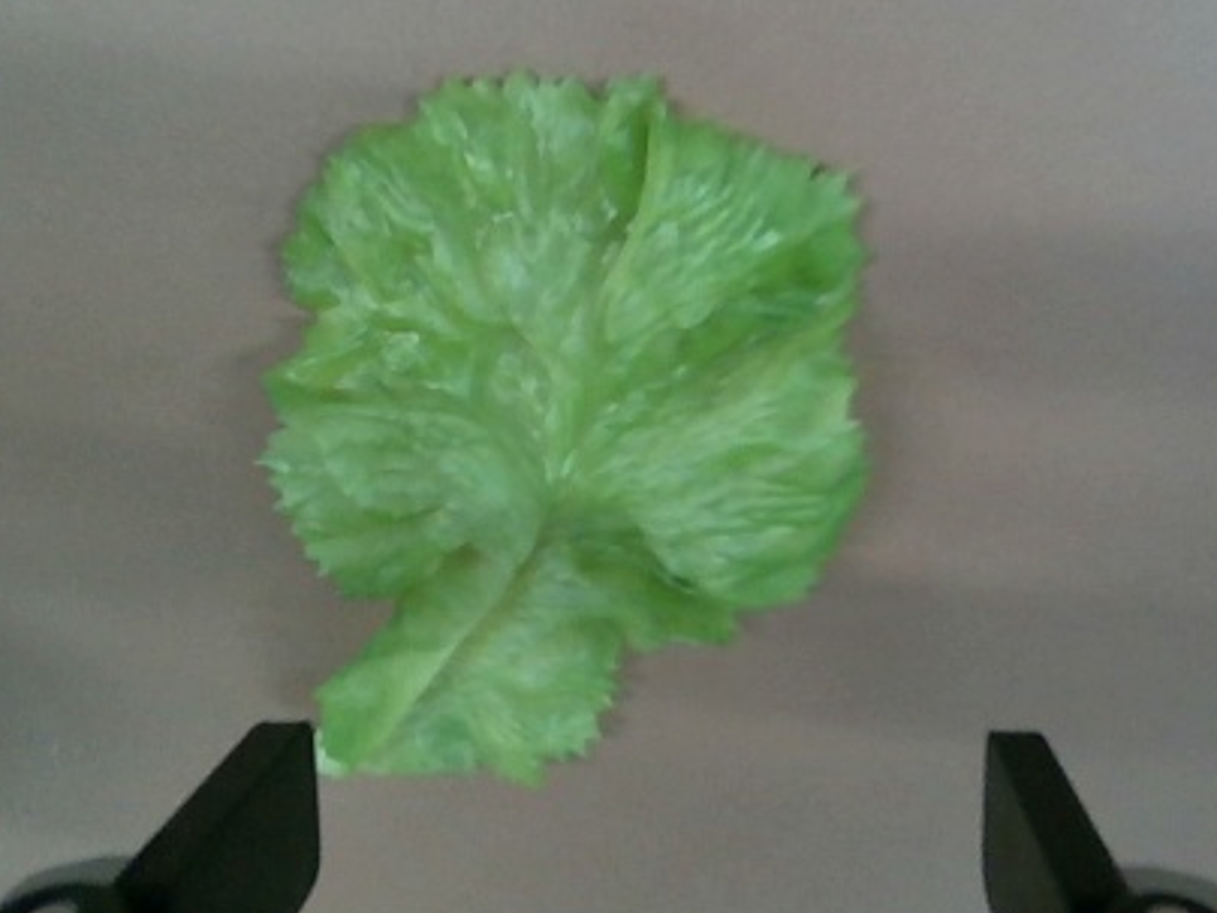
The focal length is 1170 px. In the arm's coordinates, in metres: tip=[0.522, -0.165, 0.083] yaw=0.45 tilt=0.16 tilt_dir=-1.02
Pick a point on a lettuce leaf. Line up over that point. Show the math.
Lettuce leaf: pixel (570, 435)
Spot straight below the gripper: (672, 539)
Offset right in the image ≈ -0.020 m
Offset up in the image ≈ 0.022 m
Image right, in the arm's axes = (cos(yaw), sin(yaw)) = (cos(0.45), sin(0.45)) = (0.900, 0.435)
Image up, in the arm's axes = (-sin(yaw), cos(yaw)) = (-0.435, 0.900)
Move = offset right · image right + offset up · image up = -0.020 · (0.900, 0.435) + 0.022 · (-0.435, 0.900) = (-0.028, 0.011) m
Goal = tip + move = (0.522, -0.165) + (-0.028, 0.011) = (0.494, -0.154) m
Length of the move = √((-0.028)² + 0.011²) = 0.030 m
Already lined up (within 0.02 m)? 0.030 ≥ 0.02, so no
